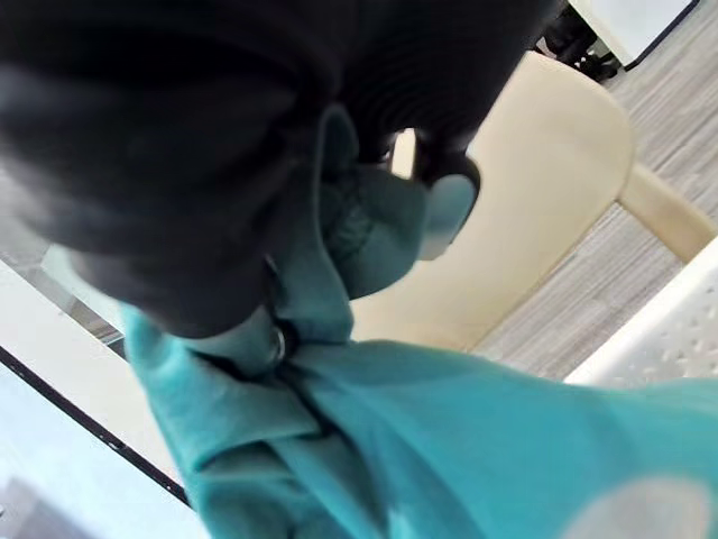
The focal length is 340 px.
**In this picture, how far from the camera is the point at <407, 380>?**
7.6 cm.

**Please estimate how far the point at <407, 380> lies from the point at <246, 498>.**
4.3 cm.

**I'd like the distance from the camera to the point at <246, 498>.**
7.3 cm.

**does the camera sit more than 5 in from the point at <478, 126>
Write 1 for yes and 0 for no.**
0

